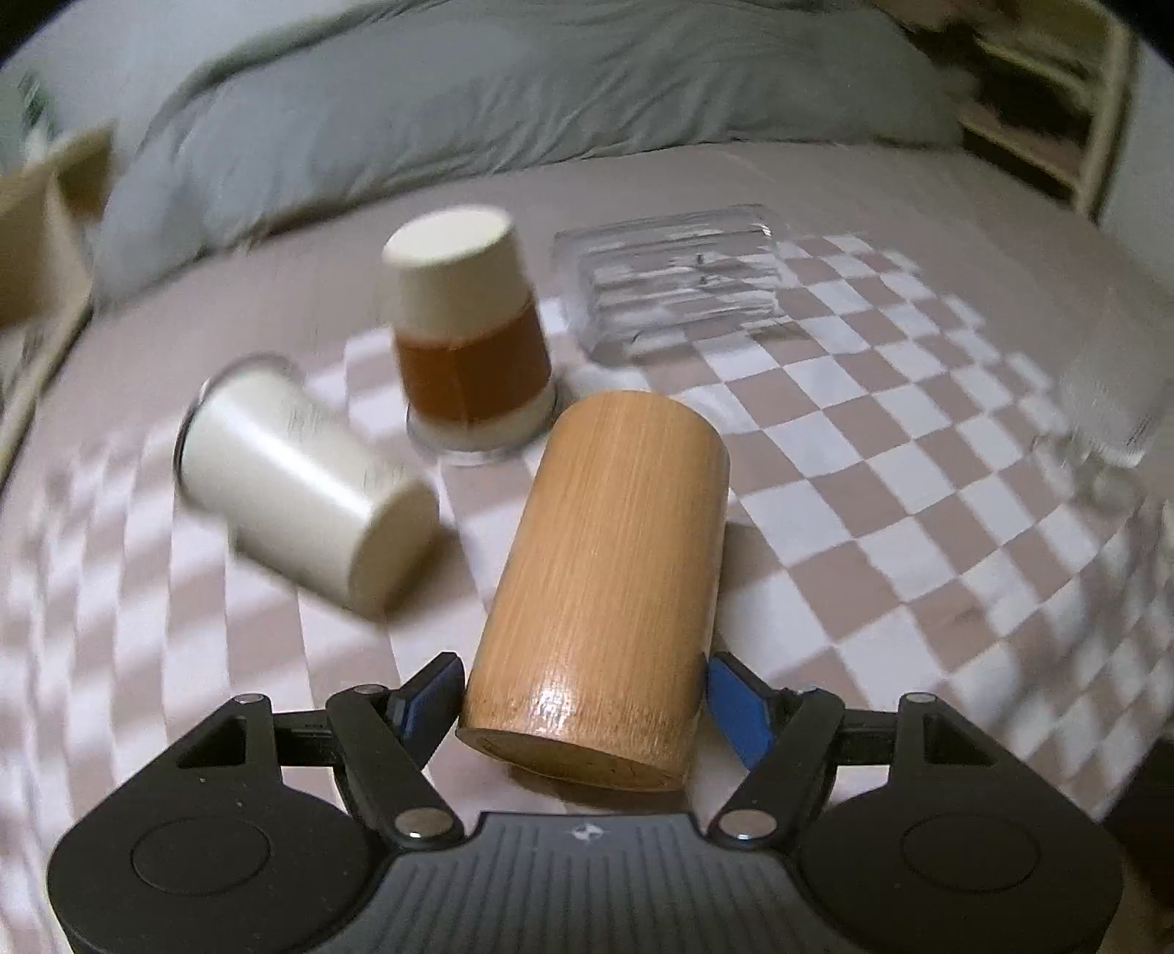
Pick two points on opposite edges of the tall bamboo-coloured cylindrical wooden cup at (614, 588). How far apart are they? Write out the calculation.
Physical size ≈ 6.2 cm
Edge pixels: (506, 563), (716, 612)
Size in pixels = √((716 - 506)² + (612 - 563)²) = 216 px
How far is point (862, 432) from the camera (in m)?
0.267
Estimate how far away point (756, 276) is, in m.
0.293
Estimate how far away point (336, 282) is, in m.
0.530
